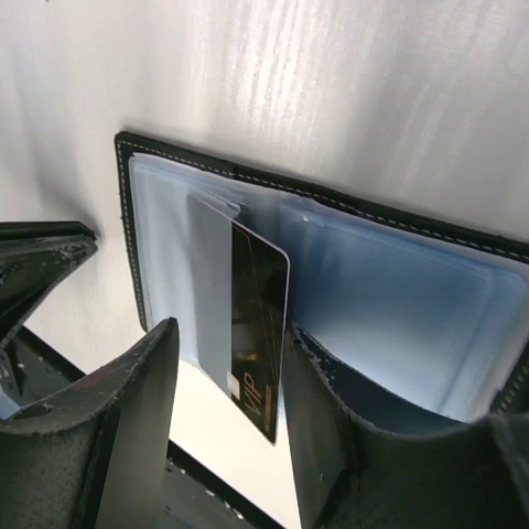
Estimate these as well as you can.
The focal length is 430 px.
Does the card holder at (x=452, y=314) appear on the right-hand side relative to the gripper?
yep
